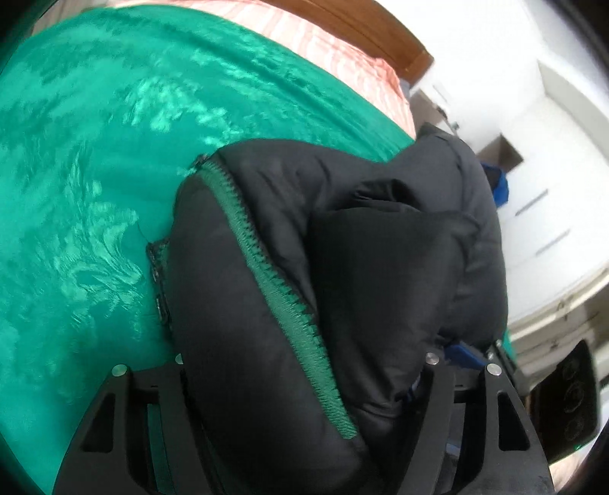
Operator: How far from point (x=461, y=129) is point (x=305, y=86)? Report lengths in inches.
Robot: 84.0
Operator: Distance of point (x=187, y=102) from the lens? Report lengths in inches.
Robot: 7.2
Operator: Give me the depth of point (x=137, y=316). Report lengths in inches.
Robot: 4.0
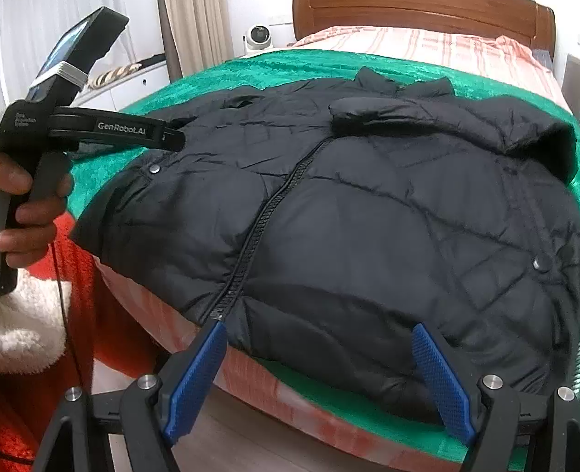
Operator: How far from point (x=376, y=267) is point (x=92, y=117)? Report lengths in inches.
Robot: 7.8
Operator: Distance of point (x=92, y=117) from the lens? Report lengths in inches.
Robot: 5.4
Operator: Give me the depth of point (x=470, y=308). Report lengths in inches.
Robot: 4.6
